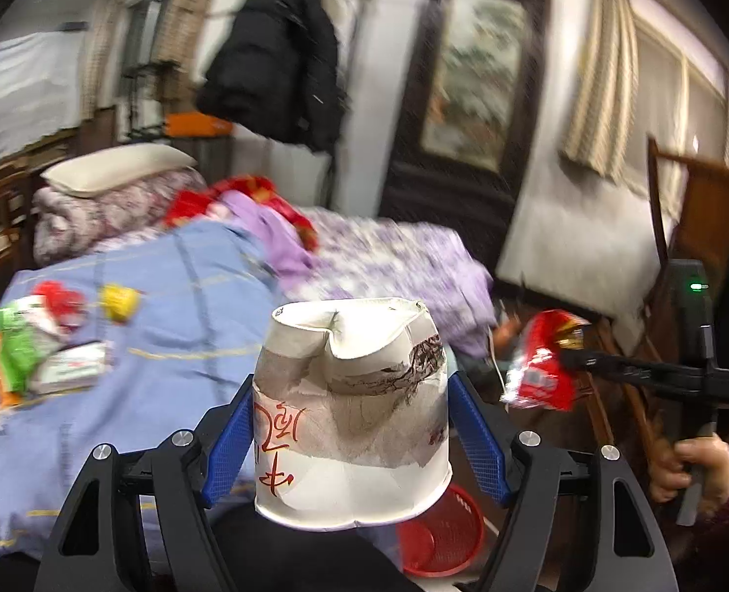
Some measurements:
the blue bedspread at (184, 328) depth (from camera) = 29.3 cm
the spot at (190, 232) camera depth = 51.9 cm
the crumpled white paper cup at (350, 412) camera range = 9.4 cm
closest to lens, the spot at (401, 296) or the spot at (512, 159) = the spot at (401, 296)
the red bin at (442, 530) camera range = 46.3 cm
the spot at (313, 441) depth estimate = 9.2 cm
